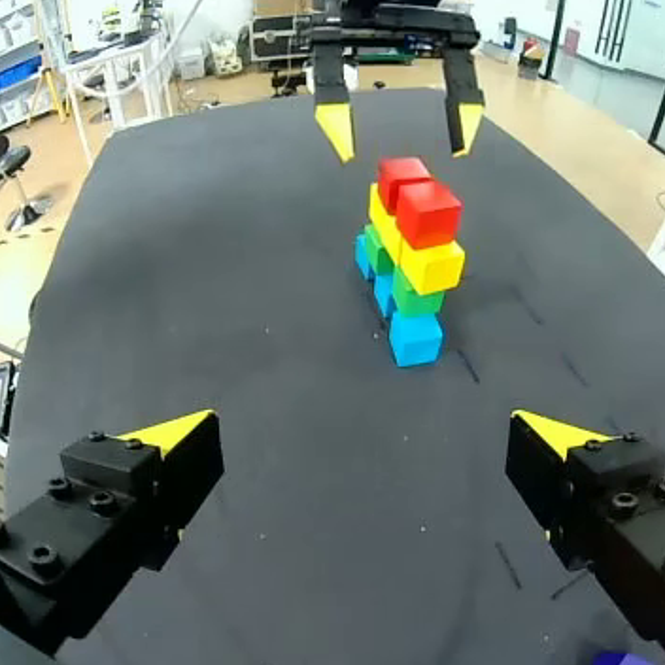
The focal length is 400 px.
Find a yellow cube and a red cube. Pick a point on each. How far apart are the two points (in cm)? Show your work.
Yellow cube: at (431, 271), depth: about 25.0 cm
Red cube: at (427, 206), depth: about 23.3 cm
Gap across the image: about 3.8 cm
Depth gap = 25.0 - 23.3 = 1.7 cm
Distance = sqrt(gap across the image^2 + depth gap^2) = sqrt(3.8^2 + 1.7^2) = 4.2 cm
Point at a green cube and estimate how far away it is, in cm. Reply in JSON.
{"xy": [410, 305], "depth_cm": 27.6}
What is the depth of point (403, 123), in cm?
61.6
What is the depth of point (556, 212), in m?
0.460
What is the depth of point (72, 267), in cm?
34.1
